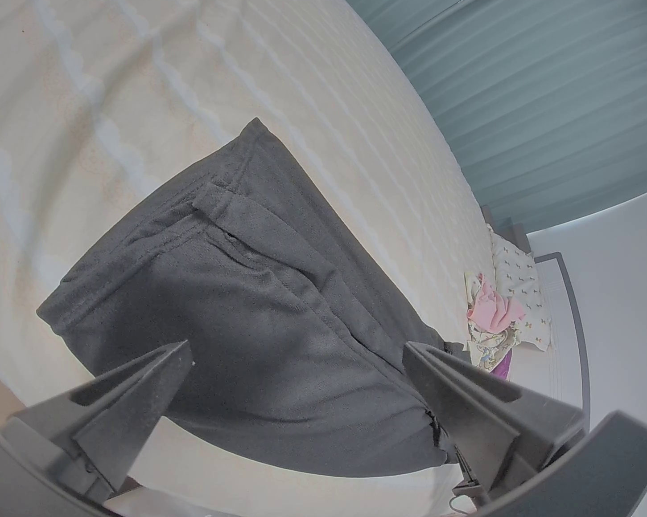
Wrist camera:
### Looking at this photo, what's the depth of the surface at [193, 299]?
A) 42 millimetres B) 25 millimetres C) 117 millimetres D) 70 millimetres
C

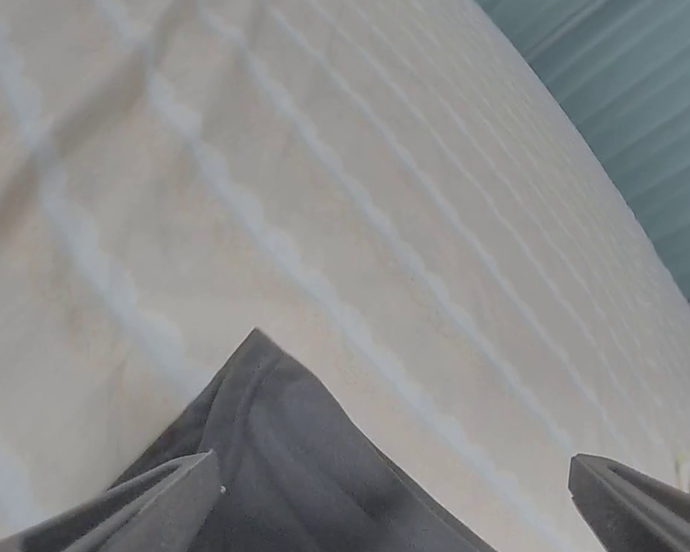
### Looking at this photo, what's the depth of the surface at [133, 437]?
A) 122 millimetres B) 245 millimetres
A

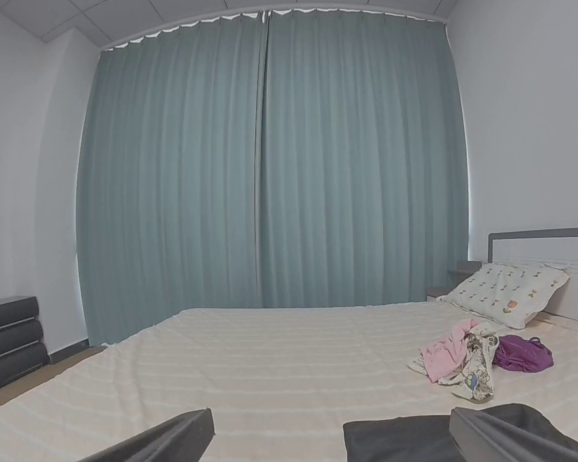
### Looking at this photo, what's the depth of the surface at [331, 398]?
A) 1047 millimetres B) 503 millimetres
B

